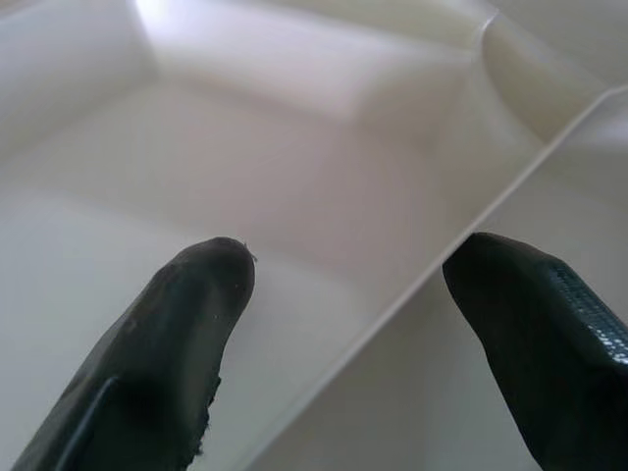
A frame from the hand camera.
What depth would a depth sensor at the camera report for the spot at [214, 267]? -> About 8.0 cm.
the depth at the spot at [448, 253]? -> About 9.7 cm.
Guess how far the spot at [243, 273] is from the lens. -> About 9.5 cm.
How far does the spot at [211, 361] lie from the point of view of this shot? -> About 7.3 cm.
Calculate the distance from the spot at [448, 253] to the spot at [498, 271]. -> About 2.0 cm.
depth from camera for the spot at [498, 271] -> About 7.7 cm.
